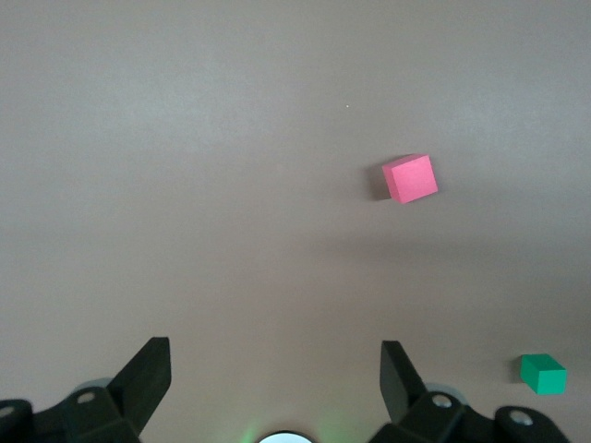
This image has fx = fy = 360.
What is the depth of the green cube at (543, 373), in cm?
63.0
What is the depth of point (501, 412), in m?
0.10
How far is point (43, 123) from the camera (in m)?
0.58
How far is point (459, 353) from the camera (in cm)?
68.2
